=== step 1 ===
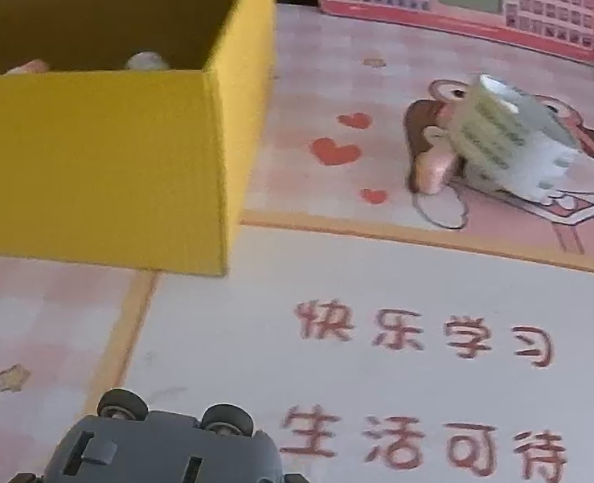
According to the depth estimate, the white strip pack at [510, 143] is 349 millimeters from the camera.
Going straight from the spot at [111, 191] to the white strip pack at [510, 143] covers 234 millimeters.
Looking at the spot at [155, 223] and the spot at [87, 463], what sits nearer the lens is the spot at [87, 463].
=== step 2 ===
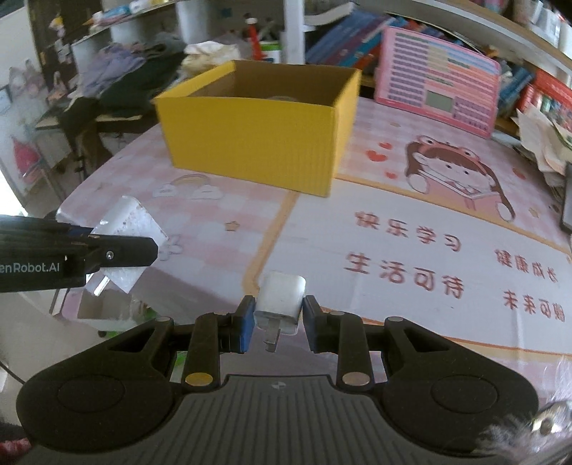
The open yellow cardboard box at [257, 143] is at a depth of 298 millimeters.
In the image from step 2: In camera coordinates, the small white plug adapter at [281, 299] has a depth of 132 millimeters.
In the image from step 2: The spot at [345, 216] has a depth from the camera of 303 millimeters.
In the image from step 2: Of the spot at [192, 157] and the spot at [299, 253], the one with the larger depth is the spot at [192, 157].
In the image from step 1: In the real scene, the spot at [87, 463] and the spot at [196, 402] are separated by 139 millimeters, point to point.
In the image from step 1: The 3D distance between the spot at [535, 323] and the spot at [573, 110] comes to 284 millimeters.
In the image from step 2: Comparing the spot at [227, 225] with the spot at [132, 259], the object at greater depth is the spot at [227, 225].
